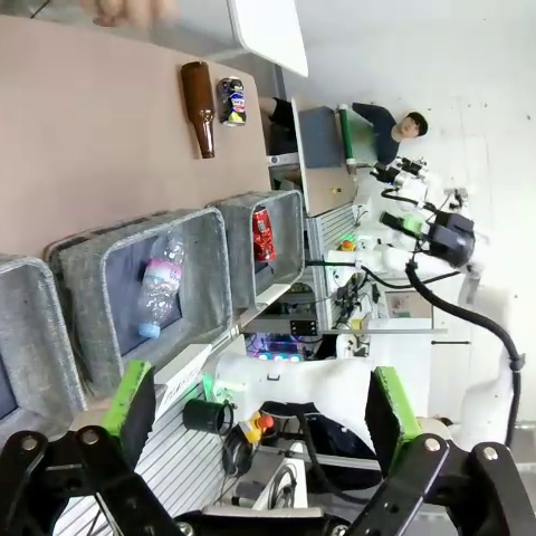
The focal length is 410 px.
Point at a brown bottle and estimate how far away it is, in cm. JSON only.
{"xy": [194, 73], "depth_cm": 70.7}
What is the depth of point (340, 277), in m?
2.324
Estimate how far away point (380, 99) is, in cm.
339.0
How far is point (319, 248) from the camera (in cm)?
213.7
